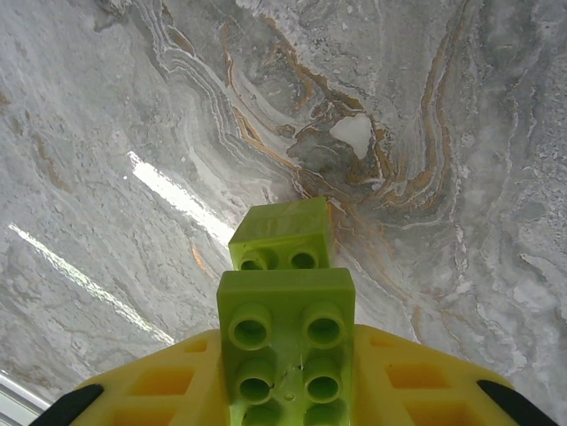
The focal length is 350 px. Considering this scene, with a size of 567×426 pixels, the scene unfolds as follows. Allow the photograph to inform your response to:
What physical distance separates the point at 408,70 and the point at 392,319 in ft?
0.443

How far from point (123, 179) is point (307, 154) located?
103 mm

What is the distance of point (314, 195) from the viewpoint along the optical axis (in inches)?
7.13

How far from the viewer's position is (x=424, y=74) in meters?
0.156

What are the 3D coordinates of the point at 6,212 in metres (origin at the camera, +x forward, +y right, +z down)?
(0.207, -0.168, 0.000)

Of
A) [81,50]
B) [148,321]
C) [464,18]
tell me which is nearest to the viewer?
[464,18]

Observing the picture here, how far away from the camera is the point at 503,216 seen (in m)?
0.174

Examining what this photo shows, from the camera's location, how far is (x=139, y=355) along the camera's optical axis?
0.234m

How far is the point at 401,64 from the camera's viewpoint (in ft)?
0.512

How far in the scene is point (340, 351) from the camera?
79 millimetres

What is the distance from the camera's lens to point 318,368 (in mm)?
78

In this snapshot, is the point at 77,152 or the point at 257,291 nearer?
the point at 257,291

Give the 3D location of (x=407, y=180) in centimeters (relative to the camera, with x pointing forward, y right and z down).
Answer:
(17.4, 6.2, -1.6)

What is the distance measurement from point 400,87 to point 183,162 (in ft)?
0.376

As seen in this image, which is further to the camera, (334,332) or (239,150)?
(239,150)

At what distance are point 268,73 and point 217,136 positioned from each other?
40 millimetres

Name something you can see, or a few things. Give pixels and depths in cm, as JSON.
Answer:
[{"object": "green toy block", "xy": [285, 293], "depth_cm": 7.7}]

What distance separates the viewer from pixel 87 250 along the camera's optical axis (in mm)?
210
